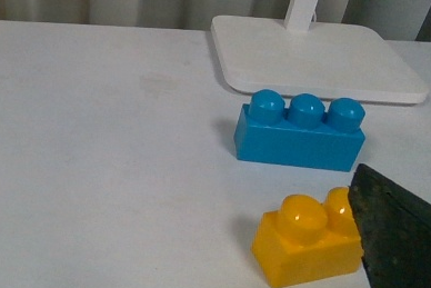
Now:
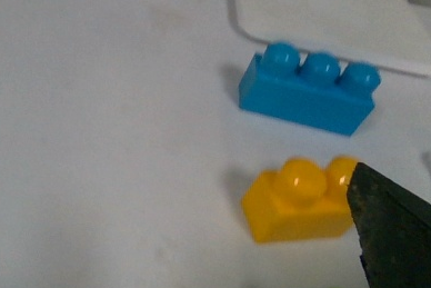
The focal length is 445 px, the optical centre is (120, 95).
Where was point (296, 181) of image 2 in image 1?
[297, 217]
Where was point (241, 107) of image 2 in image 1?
[239, 158]
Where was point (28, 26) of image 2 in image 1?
[28, 109]
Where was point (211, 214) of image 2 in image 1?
[224, 264]
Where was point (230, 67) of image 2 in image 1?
[223, 121]
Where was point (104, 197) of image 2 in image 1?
[117, 260]
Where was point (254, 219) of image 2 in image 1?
[266, 263]
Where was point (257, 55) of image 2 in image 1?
[244, 105]
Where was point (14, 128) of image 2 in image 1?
[24, 206]
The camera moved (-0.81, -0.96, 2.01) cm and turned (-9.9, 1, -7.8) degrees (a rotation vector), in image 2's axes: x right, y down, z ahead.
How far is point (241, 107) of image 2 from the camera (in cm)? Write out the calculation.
In image 1: (239, 158)
Lens distortion: small
Corrected for the turn = (239, 158) rotated by (9.9, -1, 7.8) degrees = (225, 96)
Disparity in x = 225 - 241 = -16 px
Pixels from centre = 225 - 120 = 105 px
Depth = (focal length · move right - pixels from centre · move ahead) / disparity = (445 · (-0.81) - 105 · 2.01) / (-16) = (-360.45 - 211.05) / (-16) = -571.5 / (-16) = 35.7 cm
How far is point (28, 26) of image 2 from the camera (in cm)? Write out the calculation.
In image 1: (28, 109)
Lens distortion: small
Corrected for the turn = (28, 109) rotated by (9.9, -1, 7.8) degrees = (23, 18)
Disparity in y = 18 - 26 = -8 px, too small to triangulate
Depth ≈ 39.6 cm
